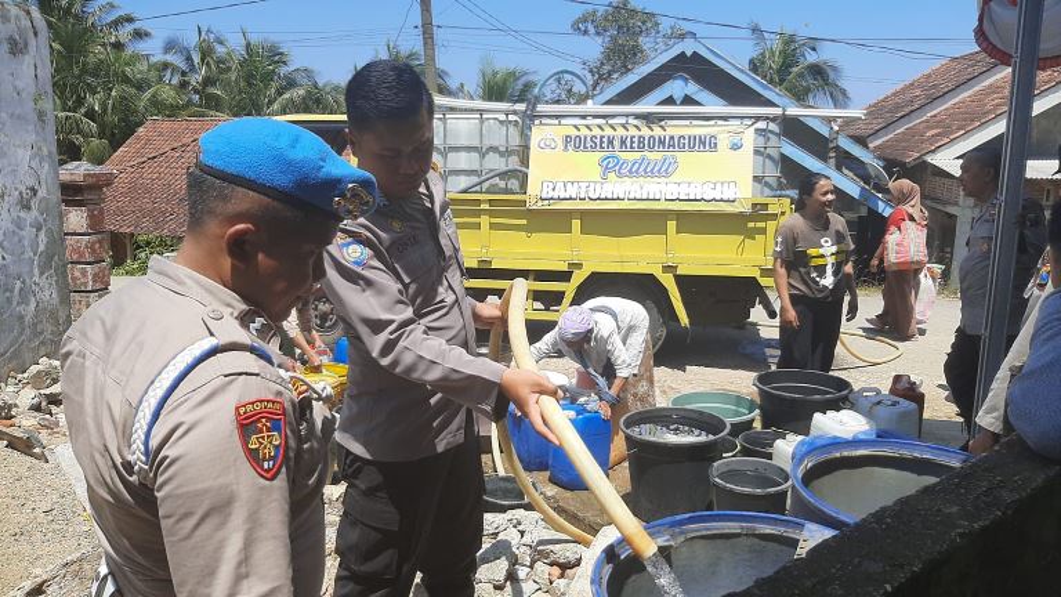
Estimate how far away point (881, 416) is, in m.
4.434
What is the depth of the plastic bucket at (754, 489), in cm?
346.2
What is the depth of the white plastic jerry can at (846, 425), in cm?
380.9
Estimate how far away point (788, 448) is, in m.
3.748
